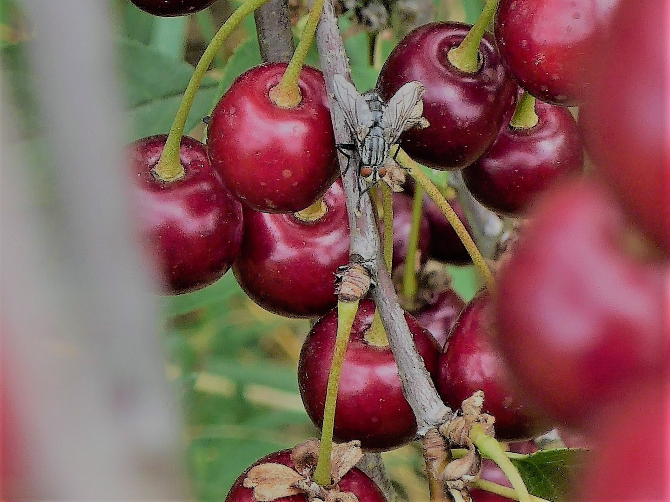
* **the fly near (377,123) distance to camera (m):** 0.147
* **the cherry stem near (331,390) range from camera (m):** 0.143
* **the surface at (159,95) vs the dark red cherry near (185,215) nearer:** dark red cherry near (185,215)
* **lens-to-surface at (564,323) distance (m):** 0.108
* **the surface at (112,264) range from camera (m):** 0.077
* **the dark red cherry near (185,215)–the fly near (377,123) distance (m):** 0.034
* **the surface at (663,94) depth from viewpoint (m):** 0.095
